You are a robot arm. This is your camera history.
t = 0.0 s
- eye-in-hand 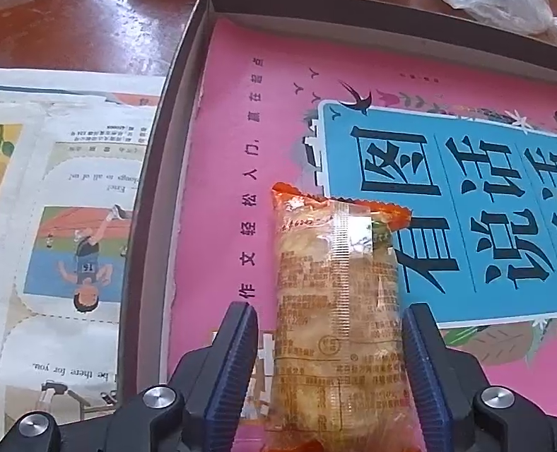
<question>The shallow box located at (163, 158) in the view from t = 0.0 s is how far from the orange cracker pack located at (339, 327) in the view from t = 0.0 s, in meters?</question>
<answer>0.086 m</answer>
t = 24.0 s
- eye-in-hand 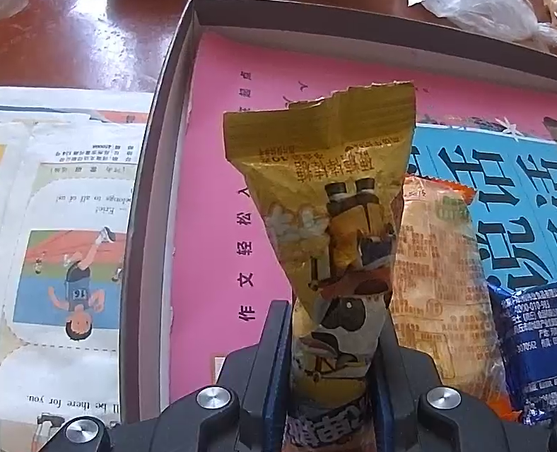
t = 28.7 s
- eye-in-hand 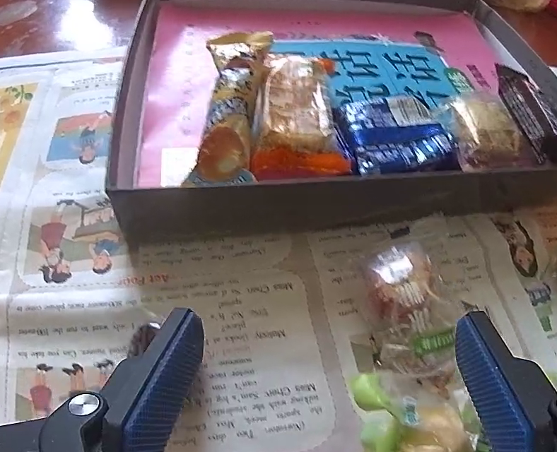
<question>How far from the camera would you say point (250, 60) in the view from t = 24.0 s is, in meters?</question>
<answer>0.217 m</answer>
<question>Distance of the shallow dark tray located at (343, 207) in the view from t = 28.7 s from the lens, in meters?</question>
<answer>0.207 m</answer>
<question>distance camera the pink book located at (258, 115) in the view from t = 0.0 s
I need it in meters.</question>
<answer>0.196 m</answer>
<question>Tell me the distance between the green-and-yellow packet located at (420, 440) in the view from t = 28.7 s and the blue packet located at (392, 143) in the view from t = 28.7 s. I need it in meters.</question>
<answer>0.146 m</answer>
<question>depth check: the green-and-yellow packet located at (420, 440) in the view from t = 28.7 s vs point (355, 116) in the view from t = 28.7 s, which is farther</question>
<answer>Point (355, 116) in the view from t = 28.7 s</answer>
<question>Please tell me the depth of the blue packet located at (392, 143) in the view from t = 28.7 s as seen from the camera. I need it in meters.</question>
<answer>0.218 m</answer>
